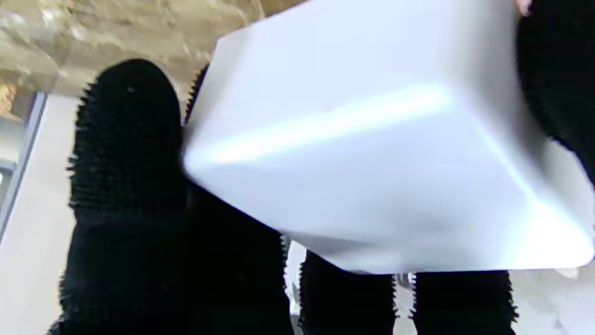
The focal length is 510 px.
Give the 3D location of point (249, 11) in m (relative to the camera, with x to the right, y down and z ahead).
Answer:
(-0.030, -0.101, 0.337)

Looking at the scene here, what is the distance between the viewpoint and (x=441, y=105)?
65mm

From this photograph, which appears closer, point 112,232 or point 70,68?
point 112,232

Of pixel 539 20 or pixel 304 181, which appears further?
pixel 304 181

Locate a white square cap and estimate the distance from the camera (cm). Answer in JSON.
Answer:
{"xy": [379, 113], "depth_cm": 7.0}

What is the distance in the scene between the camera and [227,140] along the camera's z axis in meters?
0.09

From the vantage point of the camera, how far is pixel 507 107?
0.07m

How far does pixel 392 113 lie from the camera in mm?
69

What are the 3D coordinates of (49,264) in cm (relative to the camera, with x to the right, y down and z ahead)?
(-29.8, 11.9, 66.4)

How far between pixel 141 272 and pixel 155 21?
331mm

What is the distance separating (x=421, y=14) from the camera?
2.88 inches

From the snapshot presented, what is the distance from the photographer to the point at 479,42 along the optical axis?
0.07m

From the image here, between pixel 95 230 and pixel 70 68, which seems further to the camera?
pixel 70 68

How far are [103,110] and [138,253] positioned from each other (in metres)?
0.03

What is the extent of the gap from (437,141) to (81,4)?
0.38 metres

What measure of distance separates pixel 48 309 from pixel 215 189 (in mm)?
643

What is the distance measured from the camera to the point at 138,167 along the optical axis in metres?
0.09

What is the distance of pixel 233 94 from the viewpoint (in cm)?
9.4
